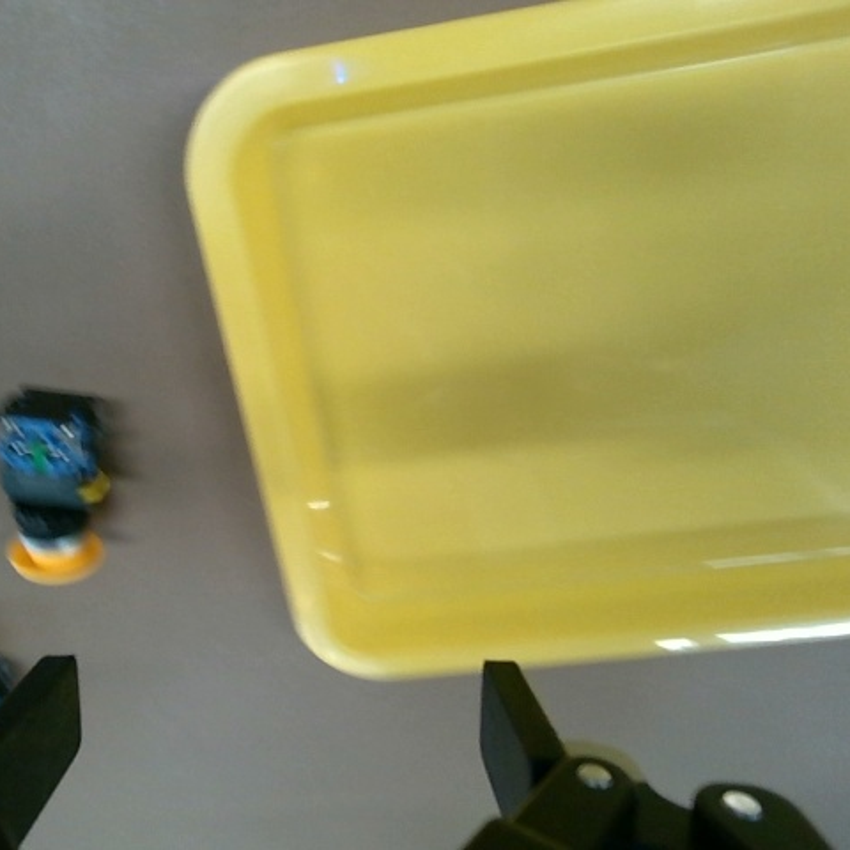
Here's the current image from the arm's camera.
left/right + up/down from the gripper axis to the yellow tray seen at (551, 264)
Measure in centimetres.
right by 9.4 and up by 11.0

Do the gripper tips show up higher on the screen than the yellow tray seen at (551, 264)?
no

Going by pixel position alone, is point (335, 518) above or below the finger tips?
above

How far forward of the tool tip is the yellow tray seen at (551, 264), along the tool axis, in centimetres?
10.8

